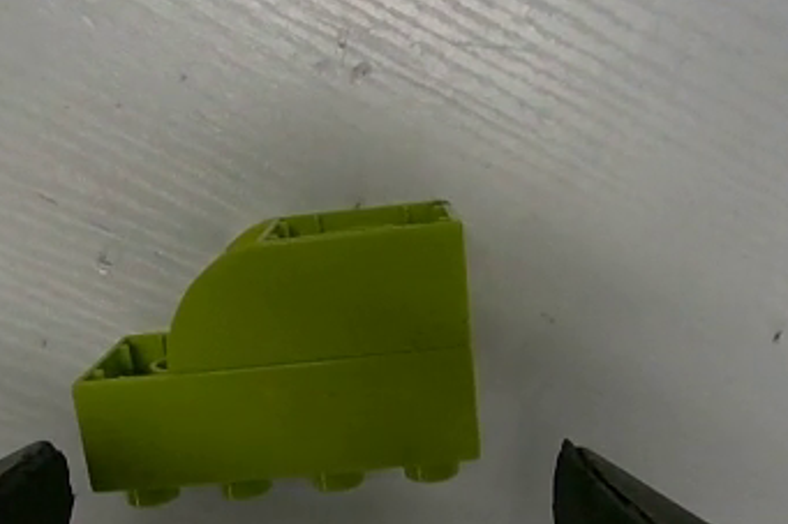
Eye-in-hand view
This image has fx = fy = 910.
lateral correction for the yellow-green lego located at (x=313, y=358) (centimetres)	right: 0.1
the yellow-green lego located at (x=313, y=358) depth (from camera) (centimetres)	14.1
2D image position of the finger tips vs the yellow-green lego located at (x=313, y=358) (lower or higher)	lower
